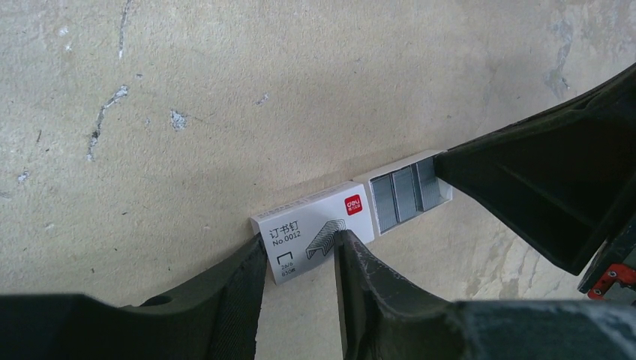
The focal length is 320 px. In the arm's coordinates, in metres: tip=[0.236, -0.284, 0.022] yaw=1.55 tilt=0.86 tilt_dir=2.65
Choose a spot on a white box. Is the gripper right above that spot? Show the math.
White box: pixel (297, 228)
Where the gripper would land: (305, 237)
Offset right in the picture ≈ -0.006 m
Offset up in the picture ≈ 0.006 m
Picture right, in the arm's axes = (cos(yaw), sin(yaw)) = (cos(1.55), sin(1.55)) = (0.021, 1.000)
Picture up, in the arm's axes = (-sin(yaw), cos(yaw)) = (-1.000, 0.021)
Move = offset right × picture right + offset up × picture up = -0.006 × (0.021, 1.000) + 0.006 × (-1.000, 0.021) = (-0.006, -0.006) m
Goal = tip + move = (0.236, -0.284) + (-0.006, -0.006) = (0.230, -0.290) m
Length of the move = √((-0.006)² + (-0.006)²) = 0.008 m
Lined up (within 0.02 m)? 0.008 < 0.02, so yes
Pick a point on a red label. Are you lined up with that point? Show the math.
Red label: pixel (352, 202)
Where the gripper would land: (305, 237)
Offset right in the picture ≈ 0.022 m
Offset up in the picture ≈ 0.016 m
Picture right, in the arm's axes = (cos(yaw), sin(yaw)) = (cos(1.55), sin(1.55)) = (0.021, 1.000)
Picture up, in the arm's axes = (-sin(yaw), cos(yaw)) = (-1.000, 0.021)
Move = offset right × picture right + offset up × picture up = 0.022 × (0.021, 1.000) + 0.016 × (-1.000, 0.021) = (-0.016, 0.022) m
Goal = tip + move = (0.236, -0.284) + (-0.016, 0.022) = (0.220, -0.262) m
Length of the move = √((-0.016)² + 0.022²) = 0.027 m
Lined up (within 0.02 m)? 0.027 ≥ 0.02, so no
